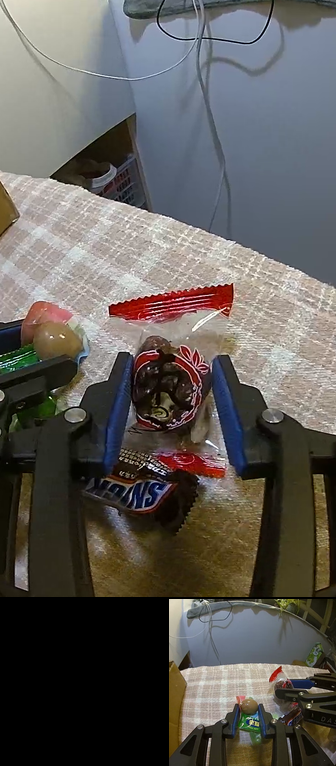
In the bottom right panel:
<question>Estimate the brown egg-shaped snack @ (249, 706)'s real width, not how big it looks in the image. Use m.</question>
<answer>0.025 meters</answer>
<question>In this picture, how far from the camera is the green carton @ (314, 654)? Use m.</question>
<answer>0.535 meters</answer>
